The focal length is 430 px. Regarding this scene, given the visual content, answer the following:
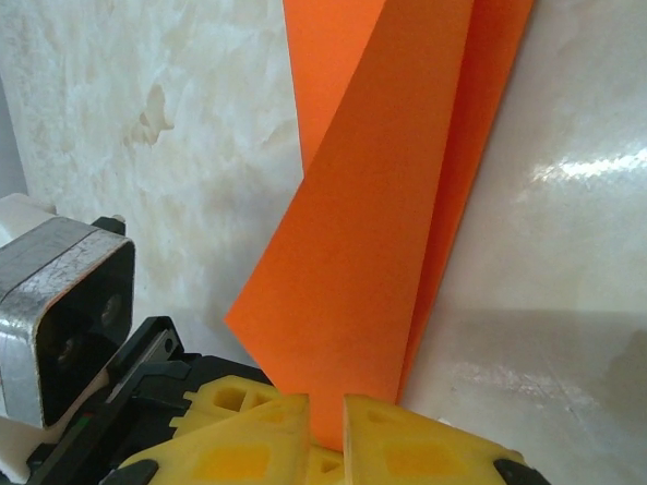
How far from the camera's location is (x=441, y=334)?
4.66 inches

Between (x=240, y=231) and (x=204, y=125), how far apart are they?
0.170 feet

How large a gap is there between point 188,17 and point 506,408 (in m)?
0.194

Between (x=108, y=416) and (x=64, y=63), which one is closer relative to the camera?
(x=108, y=416)

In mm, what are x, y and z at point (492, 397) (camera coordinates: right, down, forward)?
(44, 40, 109)

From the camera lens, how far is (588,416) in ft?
0.302

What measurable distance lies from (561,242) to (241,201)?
0.418ft

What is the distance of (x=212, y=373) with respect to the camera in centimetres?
15.3

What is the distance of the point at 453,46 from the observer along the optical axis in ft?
0.264

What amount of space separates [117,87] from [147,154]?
5.6cm

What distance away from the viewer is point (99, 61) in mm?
286

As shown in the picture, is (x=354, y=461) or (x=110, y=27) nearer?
(x=354, y=461)

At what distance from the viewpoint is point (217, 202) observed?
7.86 inches

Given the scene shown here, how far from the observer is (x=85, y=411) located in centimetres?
14.1

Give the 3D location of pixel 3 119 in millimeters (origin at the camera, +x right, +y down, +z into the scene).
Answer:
(-488, -188, 654)

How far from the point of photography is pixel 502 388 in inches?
4.20

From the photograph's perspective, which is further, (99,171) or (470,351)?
(99,171)
